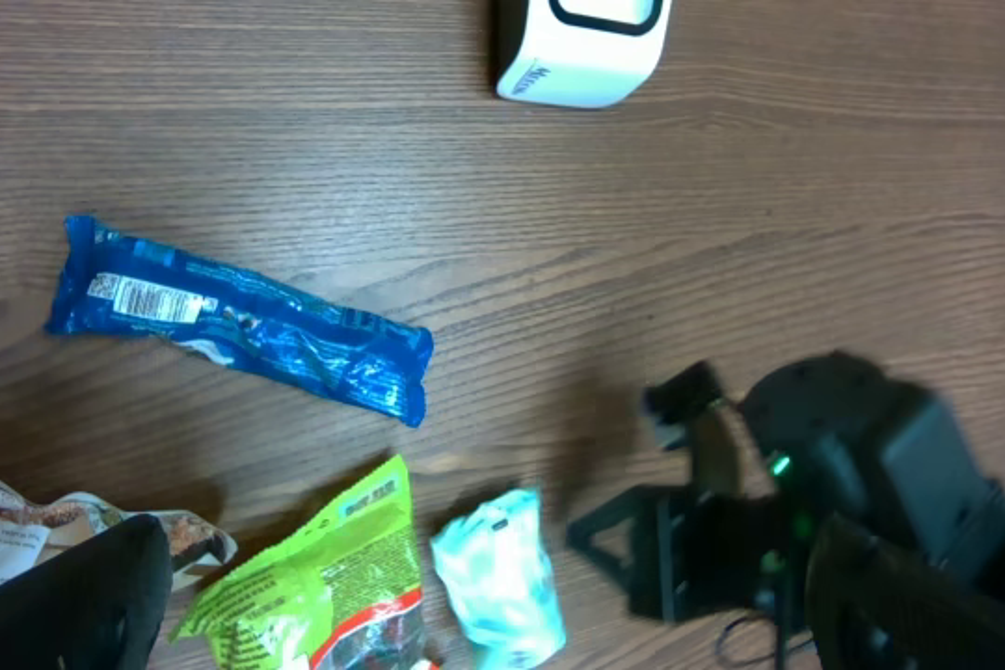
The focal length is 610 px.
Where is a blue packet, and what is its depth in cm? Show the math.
Position in the image: (144, 289)
Edge pixels: (62, 272), (424, 366)
Size in the image = √((424 − 62)² + (366 − 272)²) = 374 px
Physical size ≈ 18.6 cm
Depth = focal length × physical size / size in the image = 610 × 18.6 / 374 = 30.3 cm
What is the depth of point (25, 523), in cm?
25.9
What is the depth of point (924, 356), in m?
0.542
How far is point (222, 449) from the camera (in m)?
0.333
